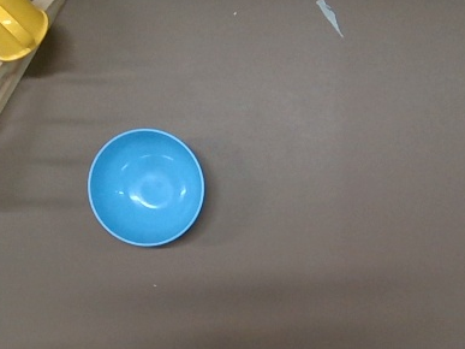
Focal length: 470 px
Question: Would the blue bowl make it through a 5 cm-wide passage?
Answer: No

